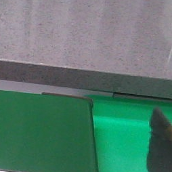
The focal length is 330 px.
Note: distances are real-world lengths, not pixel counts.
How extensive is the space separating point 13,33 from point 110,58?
0.186 meters

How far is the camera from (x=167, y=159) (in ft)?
0.351

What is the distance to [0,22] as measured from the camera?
640 millimetres

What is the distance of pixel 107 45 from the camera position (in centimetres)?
62.8

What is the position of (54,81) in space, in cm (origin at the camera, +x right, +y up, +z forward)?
(-5.2, 0.8, 56.0)

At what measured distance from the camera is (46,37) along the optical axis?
24.38 inches

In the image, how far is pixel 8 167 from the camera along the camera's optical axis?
398 millimetres

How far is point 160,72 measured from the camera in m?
0.579

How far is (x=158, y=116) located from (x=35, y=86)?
43.4 cm

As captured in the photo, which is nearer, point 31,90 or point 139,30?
point 31,90

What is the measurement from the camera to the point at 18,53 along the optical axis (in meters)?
0.557

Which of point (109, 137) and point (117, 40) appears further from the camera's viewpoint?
point (117, 40)

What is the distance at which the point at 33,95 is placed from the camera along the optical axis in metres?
0.508

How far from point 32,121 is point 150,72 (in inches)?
8.60

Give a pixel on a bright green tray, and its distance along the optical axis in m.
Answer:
(135, 161), 0.539 m

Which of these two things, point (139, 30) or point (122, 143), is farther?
point (139, 30)

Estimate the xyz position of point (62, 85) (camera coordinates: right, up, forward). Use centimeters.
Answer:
(-3.9, 0.1, 56.5)

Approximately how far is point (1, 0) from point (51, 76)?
0.933 feet
